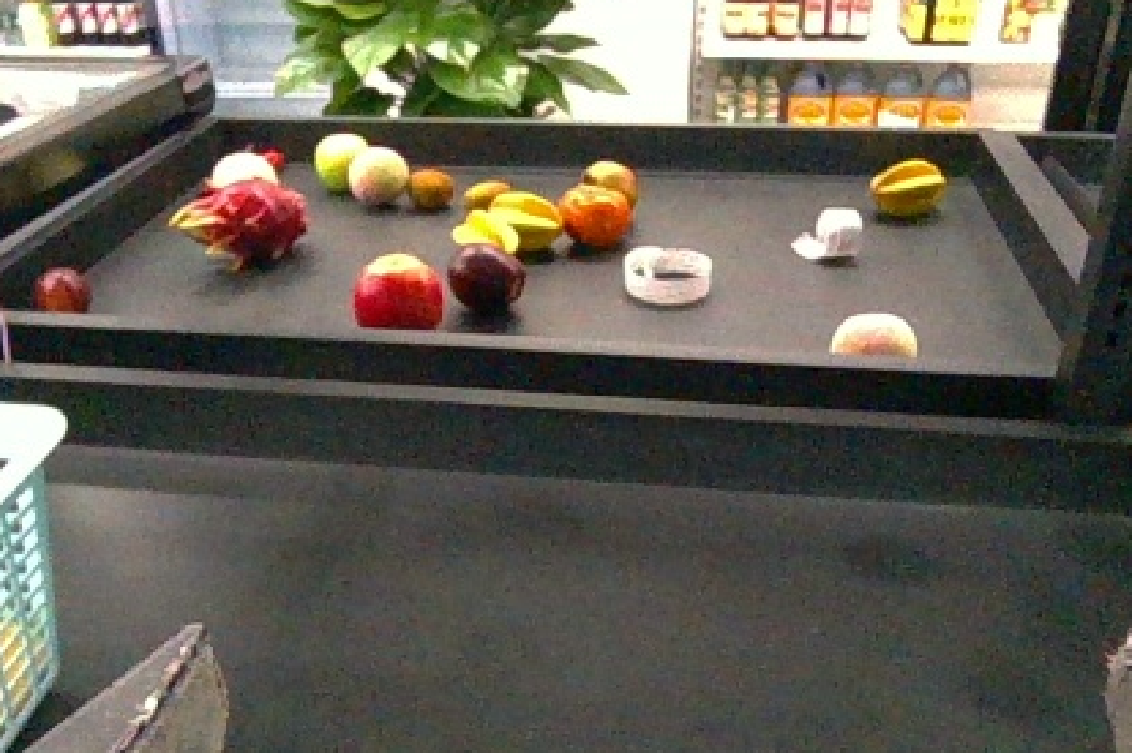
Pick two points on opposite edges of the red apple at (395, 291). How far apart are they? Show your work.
Physical span ~ 8.6 cm
Endpoints: (355, 291), (440, 291)
Span in pixels = 440 - 355 = 85 px
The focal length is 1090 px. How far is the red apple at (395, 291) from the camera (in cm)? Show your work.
Depth = focal length * physical span / span in pixels = 1090 * 8.6 / 85 = 110.3 cm
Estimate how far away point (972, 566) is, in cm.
77.6
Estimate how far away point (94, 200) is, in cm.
130.8
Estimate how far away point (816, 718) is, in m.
0.66
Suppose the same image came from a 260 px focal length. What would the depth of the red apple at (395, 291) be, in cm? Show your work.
Depth = focal length * physical span / span in pixels = 260 * 8.6 / 85 = 26.3 cm
